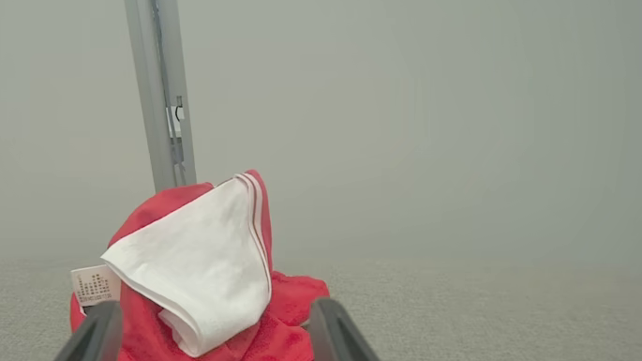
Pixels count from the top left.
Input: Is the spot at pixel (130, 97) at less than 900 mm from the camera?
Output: Yes
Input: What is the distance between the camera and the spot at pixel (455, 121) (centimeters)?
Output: 72.4 cm
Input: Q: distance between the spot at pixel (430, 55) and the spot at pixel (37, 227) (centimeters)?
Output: 70.8 cm
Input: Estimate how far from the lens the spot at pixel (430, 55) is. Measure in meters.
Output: 0.704 m
